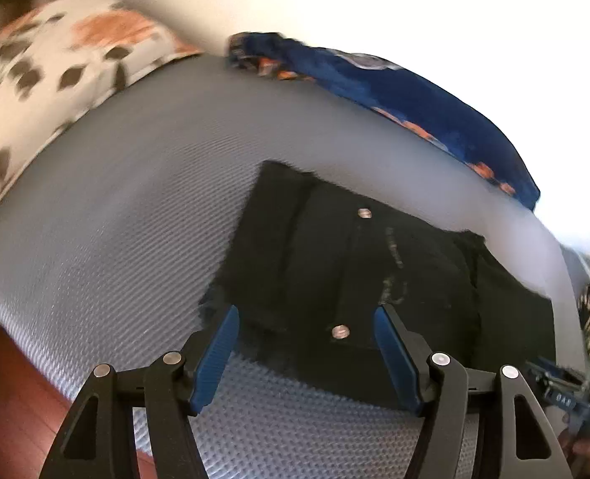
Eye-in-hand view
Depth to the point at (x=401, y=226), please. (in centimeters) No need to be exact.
26 cm

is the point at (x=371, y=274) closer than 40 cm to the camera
yes

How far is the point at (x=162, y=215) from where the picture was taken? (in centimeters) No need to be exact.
22 cm

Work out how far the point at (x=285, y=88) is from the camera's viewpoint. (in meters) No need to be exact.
0.42 m

